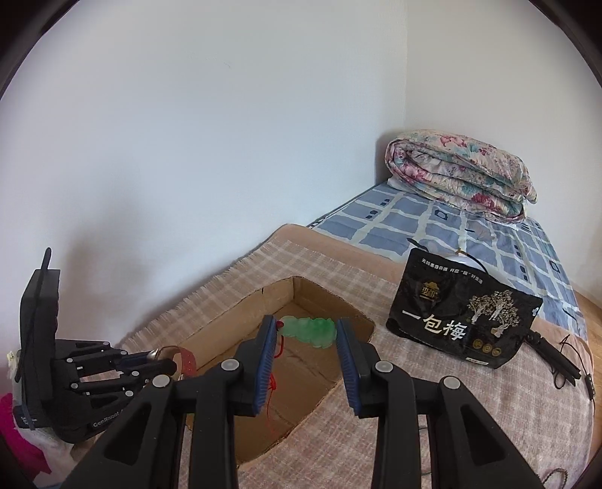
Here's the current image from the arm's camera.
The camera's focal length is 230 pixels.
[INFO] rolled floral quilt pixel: (459, 173)
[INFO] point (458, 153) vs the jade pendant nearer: The jade pendant
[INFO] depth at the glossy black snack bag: 27.7 centimetres
